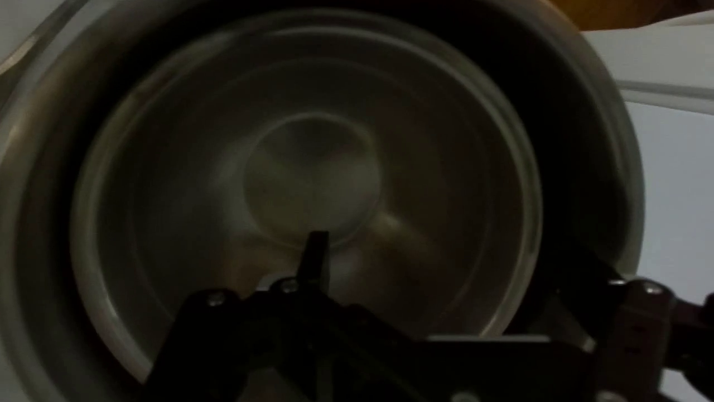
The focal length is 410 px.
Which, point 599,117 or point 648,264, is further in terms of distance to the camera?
point 648,264

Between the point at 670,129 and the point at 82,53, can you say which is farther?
the point at 670,129

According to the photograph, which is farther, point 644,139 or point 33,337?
point 644,139

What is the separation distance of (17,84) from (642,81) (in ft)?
1.646

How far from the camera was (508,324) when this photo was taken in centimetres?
17.5

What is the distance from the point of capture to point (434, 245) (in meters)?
0.200

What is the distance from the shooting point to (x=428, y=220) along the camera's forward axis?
20.1 cm

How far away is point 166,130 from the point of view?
155 mm

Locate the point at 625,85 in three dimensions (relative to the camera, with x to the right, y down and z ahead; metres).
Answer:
(0.274, -0.122, 0.423)

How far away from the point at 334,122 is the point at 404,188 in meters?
0.047

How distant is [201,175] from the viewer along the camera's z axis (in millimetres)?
179

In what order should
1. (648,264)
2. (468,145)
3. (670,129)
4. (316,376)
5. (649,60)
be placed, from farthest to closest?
(649,60) → (670,129) → (648,264) → (468,145) → (316,376)

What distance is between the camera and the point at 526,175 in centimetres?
16.6

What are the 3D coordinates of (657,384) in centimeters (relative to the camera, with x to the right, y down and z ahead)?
(5.2, 3.2, 7.3)

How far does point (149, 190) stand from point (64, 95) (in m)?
0.056

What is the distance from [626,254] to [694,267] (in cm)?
19.9

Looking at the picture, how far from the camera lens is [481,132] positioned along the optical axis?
0.559ft

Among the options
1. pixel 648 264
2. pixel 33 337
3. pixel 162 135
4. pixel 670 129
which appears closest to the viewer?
pixel 33 337

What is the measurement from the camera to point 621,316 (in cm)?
9.6

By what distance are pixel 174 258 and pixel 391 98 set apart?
11.6cm

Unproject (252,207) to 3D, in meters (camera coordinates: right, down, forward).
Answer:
(-0.052, 0.002, 0.198)

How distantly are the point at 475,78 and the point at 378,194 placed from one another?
0.251 feet

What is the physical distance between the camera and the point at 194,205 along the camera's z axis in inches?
7.11
